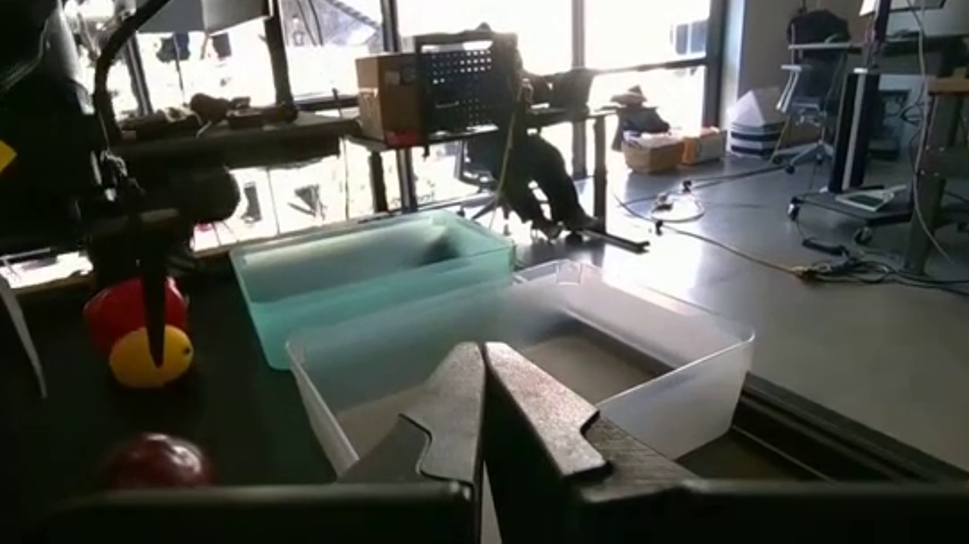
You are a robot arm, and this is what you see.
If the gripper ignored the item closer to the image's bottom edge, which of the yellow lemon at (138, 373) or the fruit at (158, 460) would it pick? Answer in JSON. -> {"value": "the yellow lemon"}
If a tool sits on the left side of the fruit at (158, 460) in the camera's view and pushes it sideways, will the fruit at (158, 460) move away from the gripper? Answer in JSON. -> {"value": "no"}
